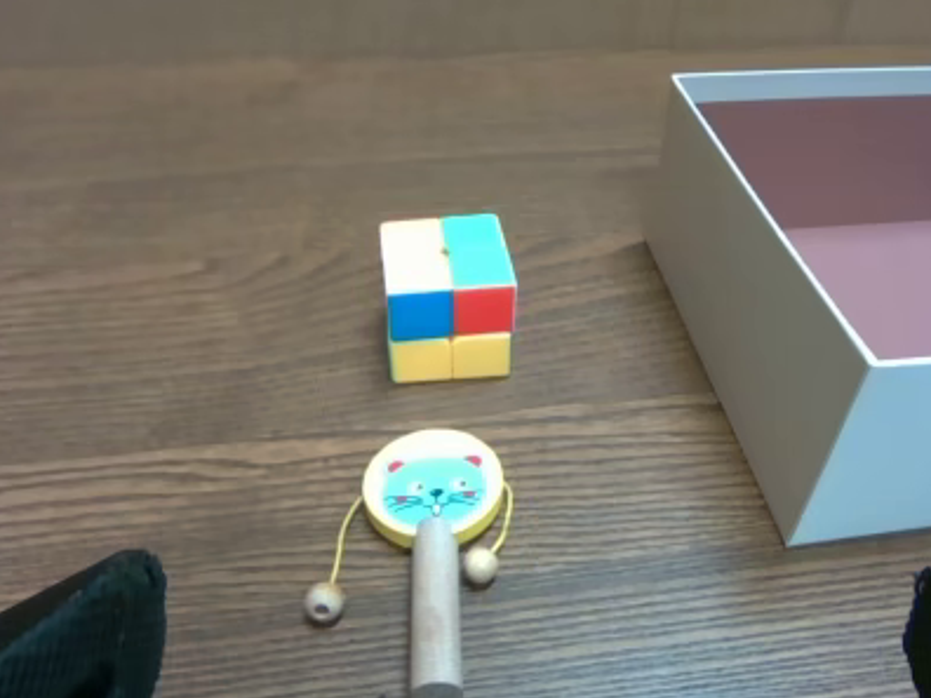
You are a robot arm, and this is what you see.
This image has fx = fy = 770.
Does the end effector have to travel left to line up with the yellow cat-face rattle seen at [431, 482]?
yes
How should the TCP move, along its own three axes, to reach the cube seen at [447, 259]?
left by 3.6 cm / down by 3.9 cm / forward by 21.1 cm
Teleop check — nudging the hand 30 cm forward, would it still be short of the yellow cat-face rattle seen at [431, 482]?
no
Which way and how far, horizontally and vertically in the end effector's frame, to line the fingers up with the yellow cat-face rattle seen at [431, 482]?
left by 3.8 cm / down by 9.8 cm
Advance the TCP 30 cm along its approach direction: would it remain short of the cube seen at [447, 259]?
no
